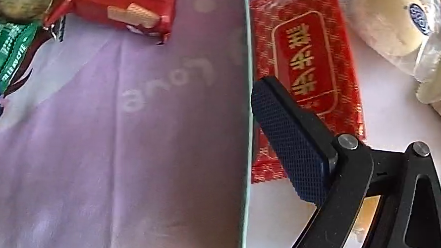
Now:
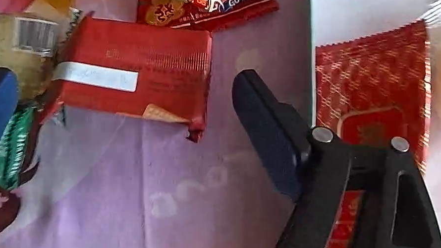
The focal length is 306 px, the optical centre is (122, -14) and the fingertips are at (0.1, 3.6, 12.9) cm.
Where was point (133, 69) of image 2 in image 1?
out of view
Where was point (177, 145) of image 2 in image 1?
[149, 54]
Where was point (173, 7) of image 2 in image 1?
out of view
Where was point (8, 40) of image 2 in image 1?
out of view
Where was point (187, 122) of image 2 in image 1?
[158, 21]
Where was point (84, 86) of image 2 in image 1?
out of view
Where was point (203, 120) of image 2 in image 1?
[170, 26]
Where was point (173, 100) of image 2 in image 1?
[149, 2]
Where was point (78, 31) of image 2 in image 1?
out of view
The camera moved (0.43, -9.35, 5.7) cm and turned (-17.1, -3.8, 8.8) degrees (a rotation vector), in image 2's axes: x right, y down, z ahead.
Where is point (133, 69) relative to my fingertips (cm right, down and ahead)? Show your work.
Same point in image 1: out of view, so can't triangulate
Estimated depth ~ 12.6 cm
Right of the camera = (x - centre x) * depth / focal length = (133 - 122) * 12.6 / 306 = 0.5 cm
Down from the camera = (y - centre y) * depth / focal length = (69 - (-14)) * 12.6 / 306 = 3.4 cm
From the fingertips = (right, down, depth) - fingertips = (0.5, 3.4, 12.6) - (0.1, 3.6, 12.9) = (0.4, -0.2, -0.3) cm
Would closing now pinch that exact spot? yes
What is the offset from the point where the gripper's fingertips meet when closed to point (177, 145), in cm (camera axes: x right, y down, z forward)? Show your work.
Same point in image 1: (149, 54)
Lens distortion: too large to triangulate
Estimated depth ~ 13.0 cm
Right of the camera ~ 2.6 cm
Down from the camera ~ 7.5 cm
From the fingertips = (right, down, depth) - fingertips = (2.6, 7.5, 13.0) - (0.1, 3.6, 12.9) = (2.5, 3.9, 0.1) cm
Would closing now pinch that exact spot? no
